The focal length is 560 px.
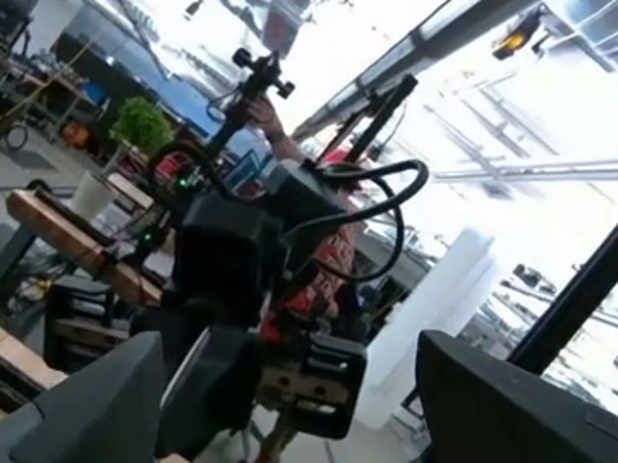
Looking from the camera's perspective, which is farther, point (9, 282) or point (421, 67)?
point (421, 67)

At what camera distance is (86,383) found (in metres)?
0.076

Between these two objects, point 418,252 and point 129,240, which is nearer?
point 129,240

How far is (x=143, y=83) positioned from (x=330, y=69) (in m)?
1.900

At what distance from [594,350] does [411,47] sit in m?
3.823

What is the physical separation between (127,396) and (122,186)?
2170 mm

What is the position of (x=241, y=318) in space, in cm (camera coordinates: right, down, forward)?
(-4.1, 5.2, 32.8)

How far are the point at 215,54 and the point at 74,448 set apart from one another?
593.0cm

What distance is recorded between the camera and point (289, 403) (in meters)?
0.316

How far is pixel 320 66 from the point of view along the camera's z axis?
5286 millimetres

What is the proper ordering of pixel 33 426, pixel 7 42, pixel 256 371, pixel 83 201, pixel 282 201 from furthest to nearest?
pixel 7 42 > pixel 83 201 > pixel 282 201 > pixel 256 371 > pixel 33 426

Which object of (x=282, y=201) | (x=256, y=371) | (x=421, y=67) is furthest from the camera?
(x=421, y=67)

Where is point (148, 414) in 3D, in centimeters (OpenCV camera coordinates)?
(-2.7, 3.1, 8.9)

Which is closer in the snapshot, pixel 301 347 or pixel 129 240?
pixel 301 347

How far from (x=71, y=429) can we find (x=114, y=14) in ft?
20.330

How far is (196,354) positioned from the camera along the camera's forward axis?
0.280 metres

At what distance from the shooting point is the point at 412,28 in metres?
2.890

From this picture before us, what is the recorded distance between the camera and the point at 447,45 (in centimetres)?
262.7

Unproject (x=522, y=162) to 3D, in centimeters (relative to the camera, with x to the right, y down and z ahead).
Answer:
(172.2, -55.9, 478.8)

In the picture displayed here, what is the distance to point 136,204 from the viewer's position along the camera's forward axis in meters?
2.099

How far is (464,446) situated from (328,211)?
290 mm

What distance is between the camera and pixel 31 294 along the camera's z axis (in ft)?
8.967

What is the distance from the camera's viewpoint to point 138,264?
180.5cm
